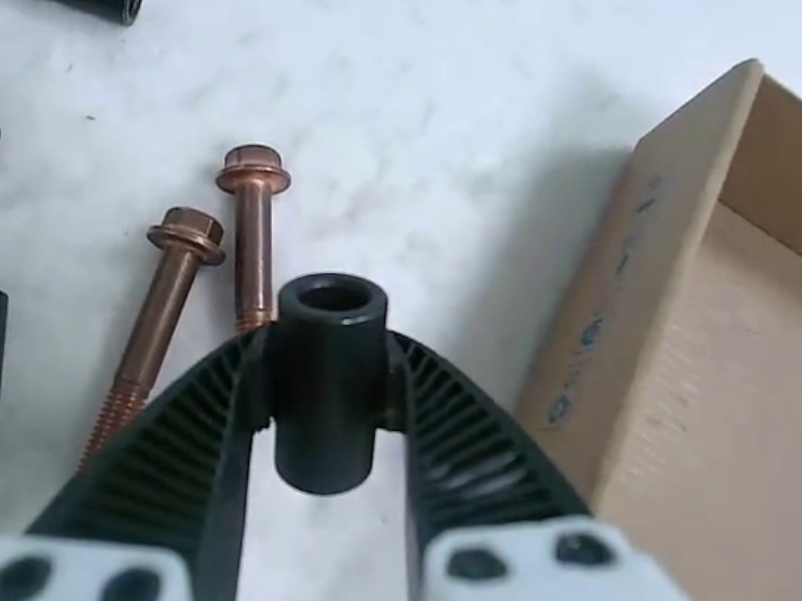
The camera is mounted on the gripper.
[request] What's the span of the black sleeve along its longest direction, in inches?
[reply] 1.7 inches
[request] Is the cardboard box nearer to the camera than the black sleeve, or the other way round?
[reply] the black sleeve
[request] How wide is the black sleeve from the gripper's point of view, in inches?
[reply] 0.9 inches
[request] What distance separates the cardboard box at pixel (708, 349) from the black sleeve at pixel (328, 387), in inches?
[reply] 6.2 inches
